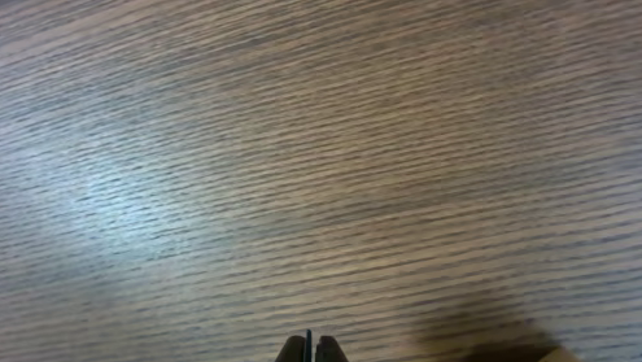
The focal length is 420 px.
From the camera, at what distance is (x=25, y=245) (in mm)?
151

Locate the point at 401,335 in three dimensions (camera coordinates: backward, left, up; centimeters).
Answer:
(-13.0, -2.5, -4.8)

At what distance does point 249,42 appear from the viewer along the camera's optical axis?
138 mm

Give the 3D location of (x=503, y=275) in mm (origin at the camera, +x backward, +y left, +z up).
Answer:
(-125, -55, -28)

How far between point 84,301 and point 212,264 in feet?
0.168

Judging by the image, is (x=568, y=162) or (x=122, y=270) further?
(x=122, y=270)

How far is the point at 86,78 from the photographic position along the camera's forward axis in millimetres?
147

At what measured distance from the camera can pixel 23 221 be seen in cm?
15.1

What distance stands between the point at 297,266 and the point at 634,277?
0.099 metres

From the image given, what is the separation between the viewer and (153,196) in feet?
0.470

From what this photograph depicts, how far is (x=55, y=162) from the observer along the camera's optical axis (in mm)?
149

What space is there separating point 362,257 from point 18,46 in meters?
0.144

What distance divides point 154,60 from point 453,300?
125 mm

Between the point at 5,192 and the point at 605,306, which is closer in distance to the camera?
the point at 605,306

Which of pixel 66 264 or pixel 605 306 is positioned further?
pixel 66 264

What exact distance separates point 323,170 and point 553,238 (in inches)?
2.80

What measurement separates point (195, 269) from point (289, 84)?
0.069 m

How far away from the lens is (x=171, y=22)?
0.143 metres

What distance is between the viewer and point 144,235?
144 mm

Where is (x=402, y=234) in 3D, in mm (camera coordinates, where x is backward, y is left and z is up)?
(-130, -25, -17)

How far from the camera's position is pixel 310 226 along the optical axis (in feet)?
0.442
